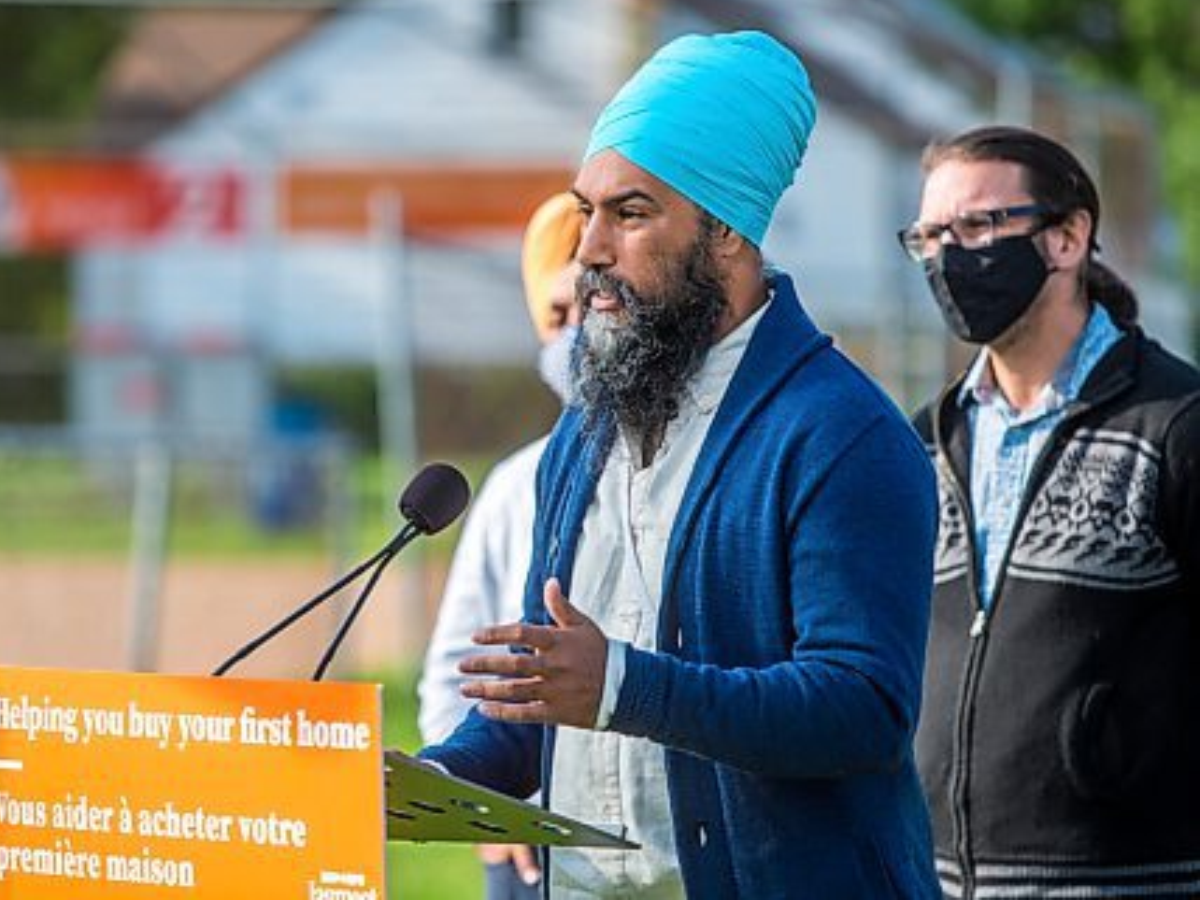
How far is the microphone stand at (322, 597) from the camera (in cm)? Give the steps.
Edges: (215, 676), (416, 526)
True size across the view ≈ 28.6 cm
Size in pixels = sqrt((416 - 215)^2 + (676 - 526)^2) = 251 px
Focal length ≈ 6070 px
Distance from the camera = focal length * true size / size in pixels = 6070 * 28.6 / 251 = 691.6 cm
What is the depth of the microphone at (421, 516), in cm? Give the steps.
Edges: (222, 676), (444, 462)
True size across the view ≈ 36.2 cm
Size in pixels = sqrt((444 - 222)^2 + (676 - 462)^2) = 308 px
Distance from the camera = focal length * true size / size in pixels = 6070 * 36.2 / 308 = 713.4 cm
